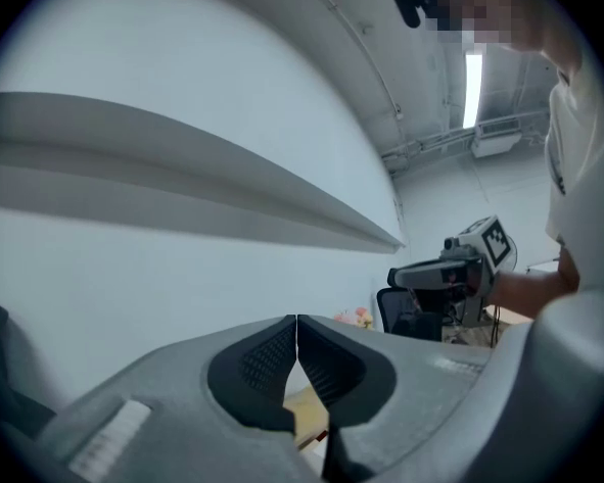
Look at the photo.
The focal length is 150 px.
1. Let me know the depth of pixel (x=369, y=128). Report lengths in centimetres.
It's roughly 187.2 cm from the lens.
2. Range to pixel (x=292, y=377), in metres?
Approximately 0.448 m.
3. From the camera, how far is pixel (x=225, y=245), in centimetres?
39.3 cm.
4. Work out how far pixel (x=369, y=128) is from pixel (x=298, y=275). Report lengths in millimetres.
I get 2440 mm.
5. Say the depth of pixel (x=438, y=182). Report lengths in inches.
I'd estimate 92.8 in.
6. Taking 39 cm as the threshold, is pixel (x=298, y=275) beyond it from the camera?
yes
